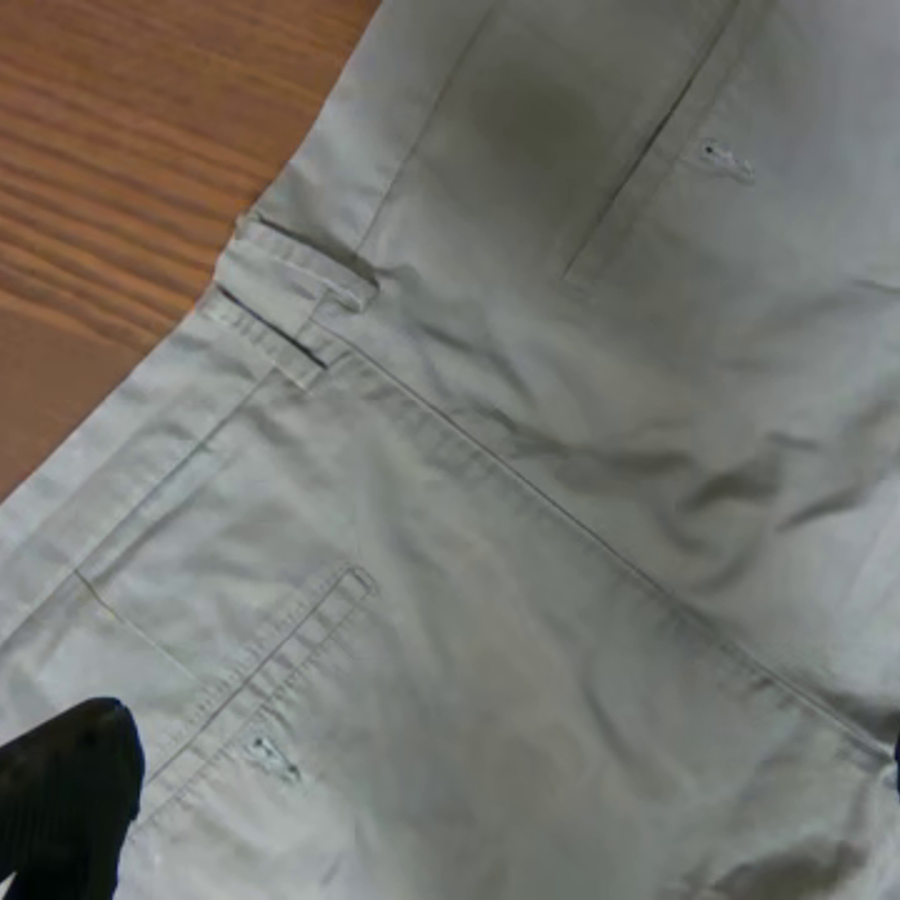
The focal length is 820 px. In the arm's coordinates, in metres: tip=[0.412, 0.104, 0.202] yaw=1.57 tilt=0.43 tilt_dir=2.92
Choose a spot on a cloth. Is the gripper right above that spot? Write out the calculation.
Cloth: pixel (718, 403)
Spot straight below the gripper: (460, 516)
Gap right in the image ≈ 0.099 m
Gap up in the image ≈ 0.043 m
Image right, in the arm's axes = (cos(yaw), sin(yaw)) = (cos(1.57), sin(1.57)) = (0.001, 1.000)
Image up, in the arm's axes = (-sin(yaw), cos(yaw)) = (-1.000, 0.001)
Move = gap right * image right + gap up * image up = 0.099 * (0.001, 1.000) + 0.043 * (-1.000, 0.001) = (-0.043, 0.099) m
Goal = tip + move = (0.412, 0.104) + (-0.043, 0.099) = (0.369, 0.203) m
Distance to move = sqrt((-0.043)^2 + 0.099^2) = 0.108 m
Lined up (within 0.02 m)? 0.108 >= 0.02, so no
